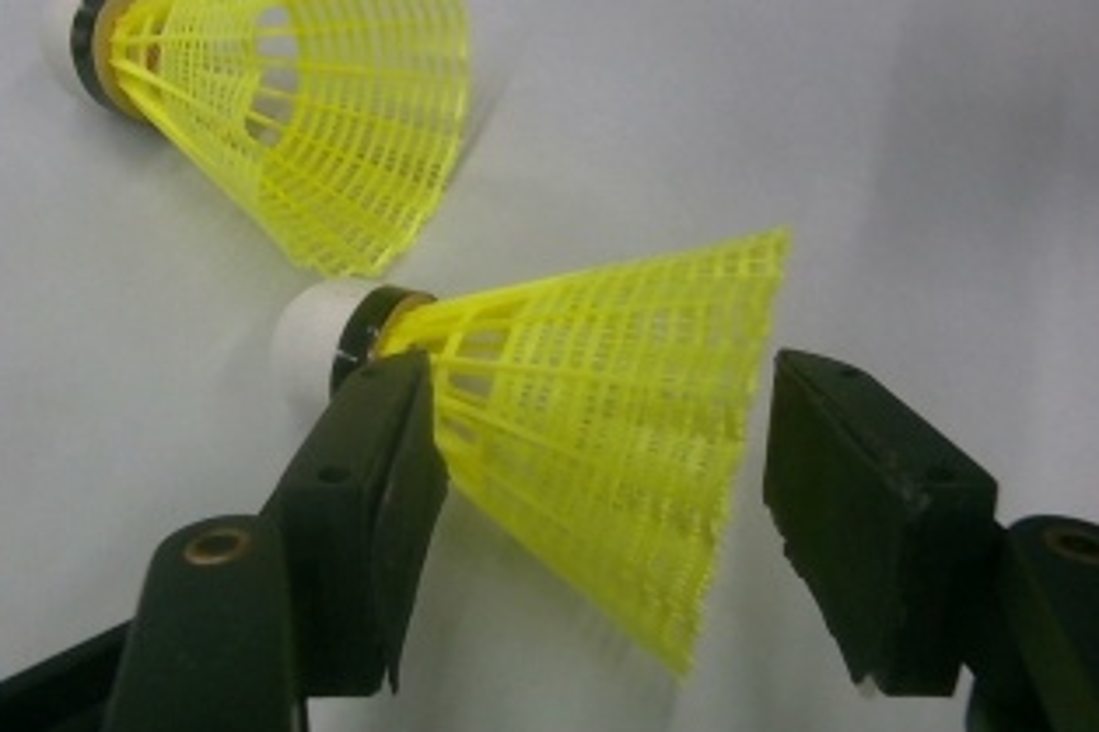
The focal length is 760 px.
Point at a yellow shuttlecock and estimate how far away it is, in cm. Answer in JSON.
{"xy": [320, 134], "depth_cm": 16.3}
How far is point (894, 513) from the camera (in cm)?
7.1
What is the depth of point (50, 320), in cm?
14.1
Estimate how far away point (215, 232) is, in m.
0.155
